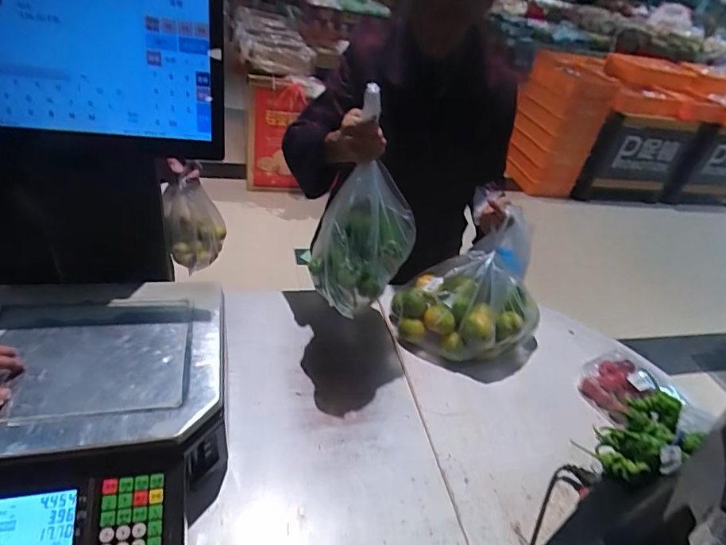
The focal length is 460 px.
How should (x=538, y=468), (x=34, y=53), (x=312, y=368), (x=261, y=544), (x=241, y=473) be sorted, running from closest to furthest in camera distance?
(x=34, y=53)
(x=261, y=544)
(x=241, y=473)
(x=538, y=468)
(x=312, y=368)

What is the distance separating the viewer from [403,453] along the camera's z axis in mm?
751

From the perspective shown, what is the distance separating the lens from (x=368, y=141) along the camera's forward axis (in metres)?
0.677

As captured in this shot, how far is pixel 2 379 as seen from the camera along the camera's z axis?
57.5cm

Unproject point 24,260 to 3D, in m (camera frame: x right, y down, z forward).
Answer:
(-0.685, -0.023, 0.934)

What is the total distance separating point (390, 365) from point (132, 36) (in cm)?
66.4

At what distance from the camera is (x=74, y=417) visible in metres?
0.556

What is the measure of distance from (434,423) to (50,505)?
55.4 cm

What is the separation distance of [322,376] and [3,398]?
1.535ft

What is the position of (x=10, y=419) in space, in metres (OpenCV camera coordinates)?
(-0.412, 0.172, 0.540)

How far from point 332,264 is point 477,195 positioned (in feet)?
1.175

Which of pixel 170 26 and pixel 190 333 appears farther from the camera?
pixel 190 333

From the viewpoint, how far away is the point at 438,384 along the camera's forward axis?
0.868 m

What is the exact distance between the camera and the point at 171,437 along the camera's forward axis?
0.563 m

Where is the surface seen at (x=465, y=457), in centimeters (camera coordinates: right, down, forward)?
(17.1, 30.6, 76.6)

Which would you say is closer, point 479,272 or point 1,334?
point 1,334

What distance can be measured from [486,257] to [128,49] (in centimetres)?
66.7

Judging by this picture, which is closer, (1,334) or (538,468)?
(1,334)

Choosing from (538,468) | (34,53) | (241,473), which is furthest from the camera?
(538,468)

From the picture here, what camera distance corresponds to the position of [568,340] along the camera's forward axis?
1027 mm

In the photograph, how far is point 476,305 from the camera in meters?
0.904

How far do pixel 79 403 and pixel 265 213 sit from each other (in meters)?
2.351

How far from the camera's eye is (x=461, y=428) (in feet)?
2.645
